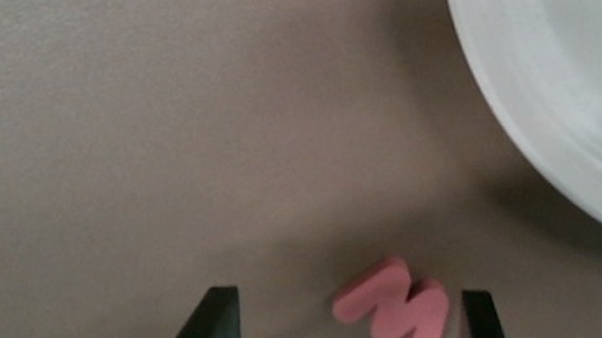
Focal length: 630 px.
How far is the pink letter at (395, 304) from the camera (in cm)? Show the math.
Real size ≈ 3.1 cm
Endpoints: (355, 281), (442, 332)
Size in pixels = √((442 − 355)² + (332 − 281)²) = 101 px
Distance from the camera = focal length × real size / size in pixels = 630 × 3.1 / 101 = 19.3 cm
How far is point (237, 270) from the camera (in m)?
0.193
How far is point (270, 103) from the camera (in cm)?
18.5
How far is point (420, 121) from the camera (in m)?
0.189
